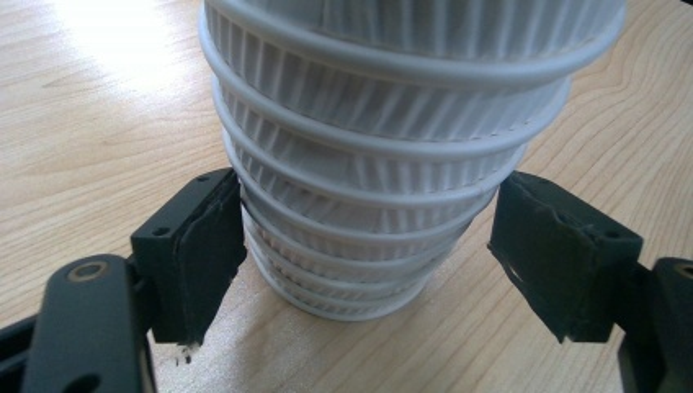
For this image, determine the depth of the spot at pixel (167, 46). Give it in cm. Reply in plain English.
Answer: Roughly 21 centimeters from the viewpoint.
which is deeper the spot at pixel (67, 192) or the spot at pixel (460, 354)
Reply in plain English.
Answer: The spot at pixel (67, 192) lies farther out.
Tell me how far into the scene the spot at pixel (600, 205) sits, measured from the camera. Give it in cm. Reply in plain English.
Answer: The depth is 17 centimeters.
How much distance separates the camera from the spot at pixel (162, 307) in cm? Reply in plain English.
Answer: Approximately 7 centimeters.
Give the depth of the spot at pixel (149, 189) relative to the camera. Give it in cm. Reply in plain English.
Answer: Its depth is about 15 centimeters.
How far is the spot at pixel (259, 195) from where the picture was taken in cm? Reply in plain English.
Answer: Maybe 8 centimeters.
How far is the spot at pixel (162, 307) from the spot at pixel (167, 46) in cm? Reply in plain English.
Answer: Around 19 centimeters.
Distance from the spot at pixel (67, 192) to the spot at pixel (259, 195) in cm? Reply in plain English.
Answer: approx 12 centimeters
